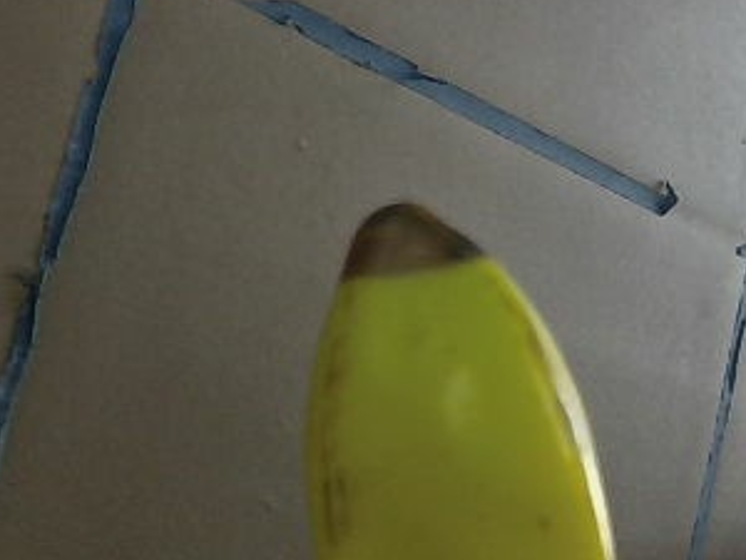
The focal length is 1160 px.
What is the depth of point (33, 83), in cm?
33.4
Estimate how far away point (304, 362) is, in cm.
41.1
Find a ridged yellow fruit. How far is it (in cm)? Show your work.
Pixel: (456, 491)
Opposite edges: (314, 531), (599, 490)
Span in pixels = √((599 - 314)² + (531 - 490)²) = 288 px
Real span ≈ 3.6 cm
Distance = focal length × real span / span in pixels = 1160 × 3.6 / 288 = 14.5 cm
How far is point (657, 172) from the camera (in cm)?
55.3
